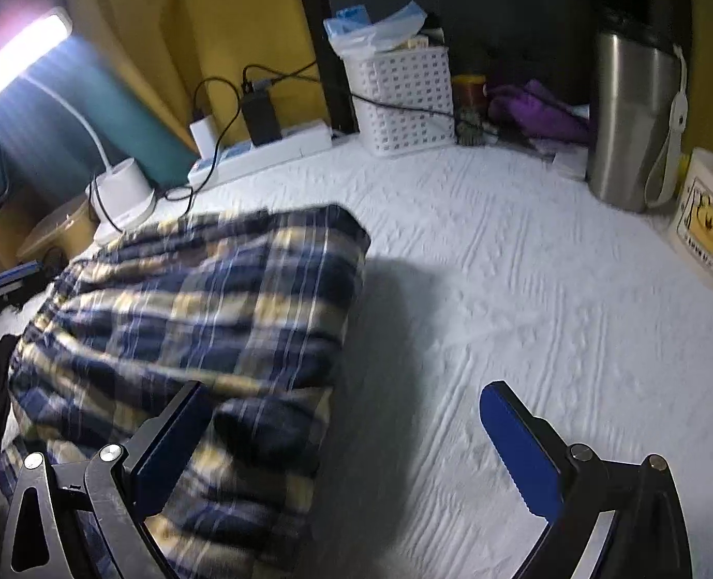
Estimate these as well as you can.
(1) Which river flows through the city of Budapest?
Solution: The Danube flows through Budapest.
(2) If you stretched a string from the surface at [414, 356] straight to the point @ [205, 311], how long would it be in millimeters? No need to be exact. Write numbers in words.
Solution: one hundred eight millimetres
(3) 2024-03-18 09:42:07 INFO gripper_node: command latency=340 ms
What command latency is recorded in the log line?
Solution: 340 ms
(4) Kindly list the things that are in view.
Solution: In view are a plaid cloth, a lamp, a power strip with cables, a white perforated basket, a metal tumbler and two gripper fingers.
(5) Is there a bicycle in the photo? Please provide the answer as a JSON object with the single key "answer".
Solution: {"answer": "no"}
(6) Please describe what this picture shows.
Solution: The picture shows a robotic gripper positioned over a pale, textured surface on which a plaid cloth lies near a lamp, a power strip, a white basket and a metal tumbler.
